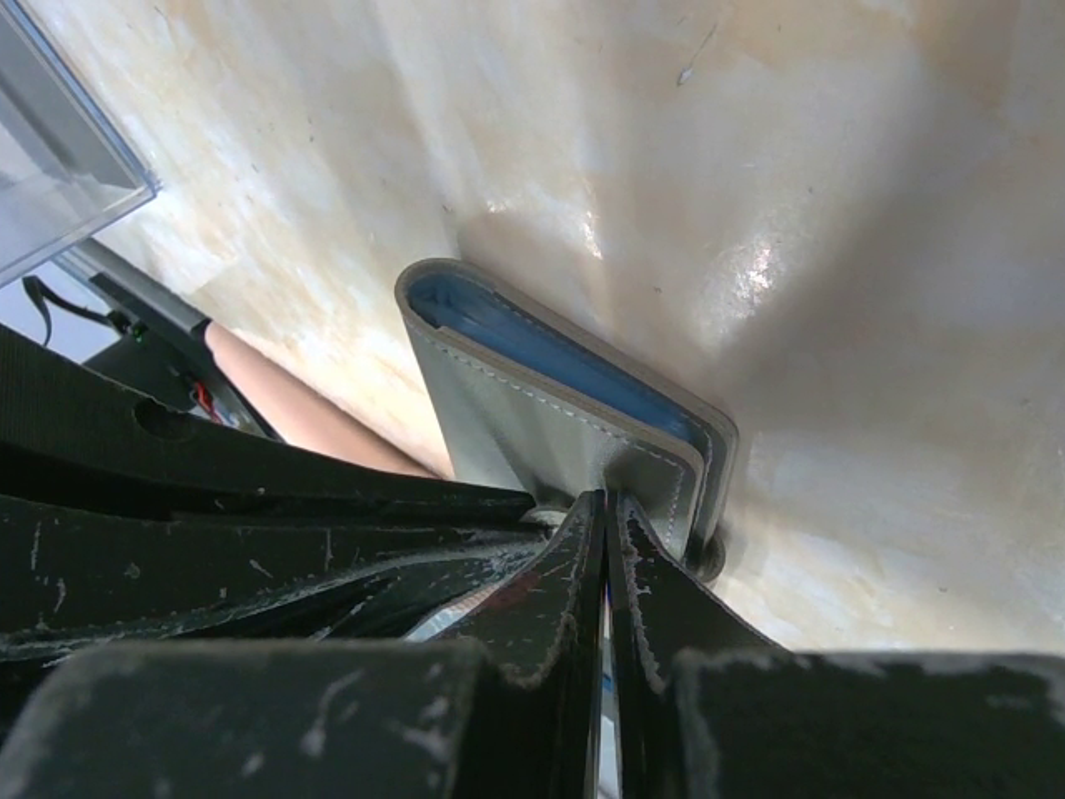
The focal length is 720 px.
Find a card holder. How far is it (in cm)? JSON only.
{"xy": [561, 420], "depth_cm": 13.7}
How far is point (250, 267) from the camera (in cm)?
26.1
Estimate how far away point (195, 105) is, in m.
0.19
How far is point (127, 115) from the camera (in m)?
0.23
